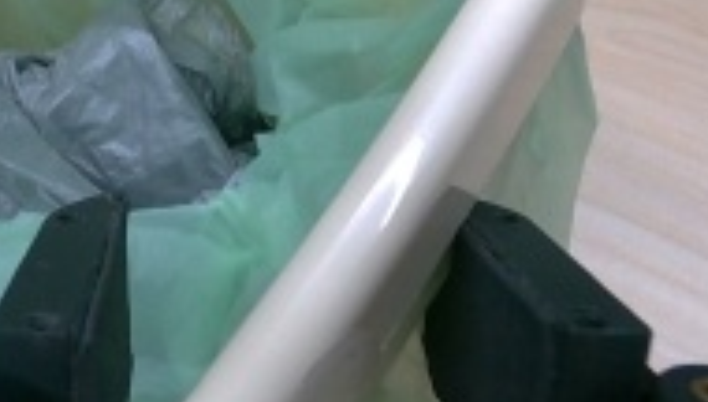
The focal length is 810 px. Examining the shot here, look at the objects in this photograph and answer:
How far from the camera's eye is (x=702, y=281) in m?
0.245

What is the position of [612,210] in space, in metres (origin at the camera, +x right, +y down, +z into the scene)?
(0.074, 0.003, 0.255)

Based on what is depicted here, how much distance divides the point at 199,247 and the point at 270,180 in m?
0.017

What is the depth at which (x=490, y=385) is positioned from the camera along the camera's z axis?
0.083 m

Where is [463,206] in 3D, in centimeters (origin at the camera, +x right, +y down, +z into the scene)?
(1.1, 0.1, 8.8)

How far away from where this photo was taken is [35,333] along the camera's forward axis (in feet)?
0.213

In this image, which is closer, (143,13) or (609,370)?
(609,370)

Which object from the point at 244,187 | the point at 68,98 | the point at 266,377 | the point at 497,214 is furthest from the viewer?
the point at 68,98

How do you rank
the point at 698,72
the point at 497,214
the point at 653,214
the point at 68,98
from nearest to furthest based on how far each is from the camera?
1. the point at 497,214
2. the point at 68,98
3. the point at 653,214
4. the point at 698,72

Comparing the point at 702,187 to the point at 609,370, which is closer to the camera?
the point at 609,370

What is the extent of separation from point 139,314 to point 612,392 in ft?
0.221

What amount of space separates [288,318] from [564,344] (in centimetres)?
2.3

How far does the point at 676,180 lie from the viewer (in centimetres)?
26.1

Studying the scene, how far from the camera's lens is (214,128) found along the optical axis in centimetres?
16.1

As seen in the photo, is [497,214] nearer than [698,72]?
Yes

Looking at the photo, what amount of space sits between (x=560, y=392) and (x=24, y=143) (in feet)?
0.388

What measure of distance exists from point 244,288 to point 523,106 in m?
0.046

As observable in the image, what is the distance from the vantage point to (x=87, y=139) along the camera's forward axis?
6.16 inches

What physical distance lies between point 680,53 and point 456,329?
0.224m

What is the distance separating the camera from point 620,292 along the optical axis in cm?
24.3

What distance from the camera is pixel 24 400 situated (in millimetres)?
65

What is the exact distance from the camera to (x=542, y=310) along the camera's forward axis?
0.246 feet

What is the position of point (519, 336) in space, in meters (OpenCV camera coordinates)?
(0.015, 0.012, 0.077)
